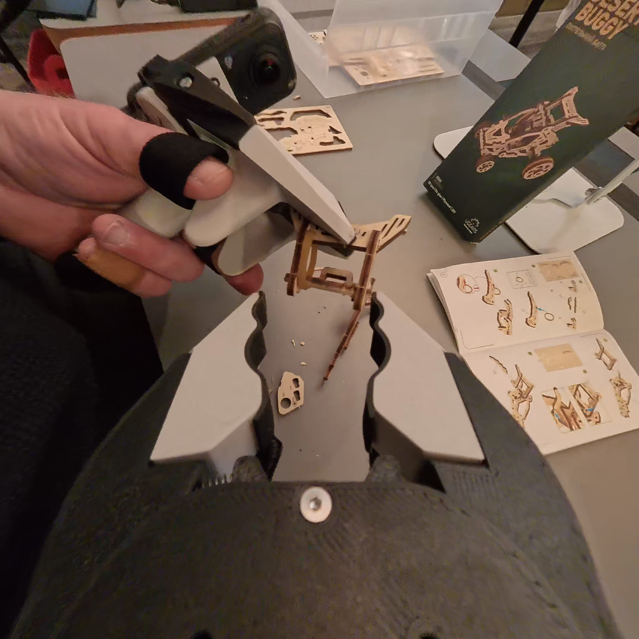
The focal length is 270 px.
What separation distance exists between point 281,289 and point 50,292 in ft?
0.559

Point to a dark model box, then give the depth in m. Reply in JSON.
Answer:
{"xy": [535, 138], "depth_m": 0.233}

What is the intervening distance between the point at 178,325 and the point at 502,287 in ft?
0.994

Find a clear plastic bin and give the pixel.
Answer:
(397, 41)

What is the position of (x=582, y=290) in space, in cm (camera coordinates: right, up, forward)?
(26.6, 2.9, 27.2)

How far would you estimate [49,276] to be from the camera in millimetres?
202

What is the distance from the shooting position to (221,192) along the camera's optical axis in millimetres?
124

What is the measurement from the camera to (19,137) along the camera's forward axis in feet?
0.394

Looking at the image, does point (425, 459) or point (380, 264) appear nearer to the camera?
point (425, 459)

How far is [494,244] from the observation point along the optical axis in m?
0.303

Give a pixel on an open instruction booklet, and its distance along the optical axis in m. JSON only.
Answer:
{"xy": [535, 345], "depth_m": 0.250}

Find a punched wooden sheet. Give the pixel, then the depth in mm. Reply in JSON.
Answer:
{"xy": [304, 134], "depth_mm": 341}

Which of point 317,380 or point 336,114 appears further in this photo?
point 336,114

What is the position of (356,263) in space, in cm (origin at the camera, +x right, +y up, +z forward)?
(3.8, 5.6, 27.1)

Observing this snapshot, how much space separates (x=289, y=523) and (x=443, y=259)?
0.294m

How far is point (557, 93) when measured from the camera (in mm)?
219

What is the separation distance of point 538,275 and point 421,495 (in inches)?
12.22

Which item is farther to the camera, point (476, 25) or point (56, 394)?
point (476, 25)

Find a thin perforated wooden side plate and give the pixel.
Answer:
(347,335)

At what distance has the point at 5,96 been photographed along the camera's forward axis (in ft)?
0.393

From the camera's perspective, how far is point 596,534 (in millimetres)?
195

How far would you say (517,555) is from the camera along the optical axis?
0.044 metres
